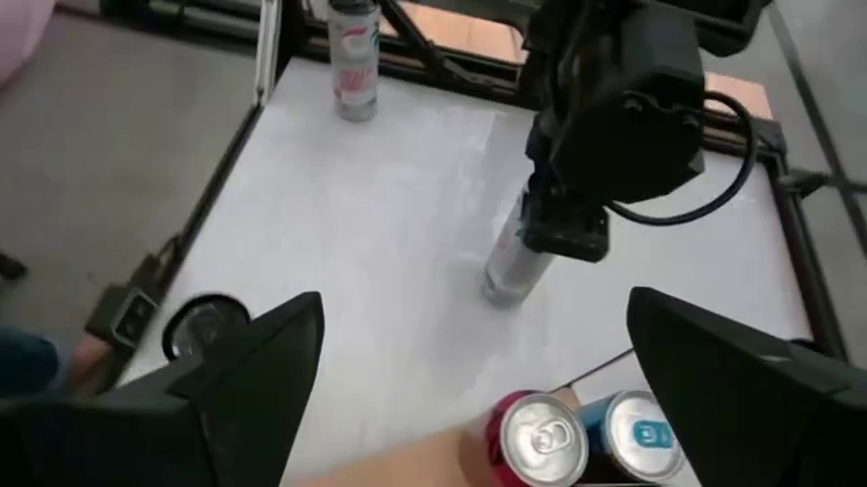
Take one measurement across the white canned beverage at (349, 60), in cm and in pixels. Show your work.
True size ≈ 5.4 cm
Opposite edges: (331, 60), (377, 60)
Size in the image = 377 − 331 = 46 px
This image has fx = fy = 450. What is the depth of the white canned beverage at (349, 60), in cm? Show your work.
Depth = focal length × true size / size in the image = 450 × 5.4 / 46 = 52.8 cm
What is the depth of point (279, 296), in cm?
46.3
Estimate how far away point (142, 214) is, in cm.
138.4
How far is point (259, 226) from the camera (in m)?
0.501
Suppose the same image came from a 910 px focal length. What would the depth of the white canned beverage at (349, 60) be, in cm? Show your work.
Depth = focal length × true size / size in the image = 910 × 5.4 / 46 = 106.8 cm
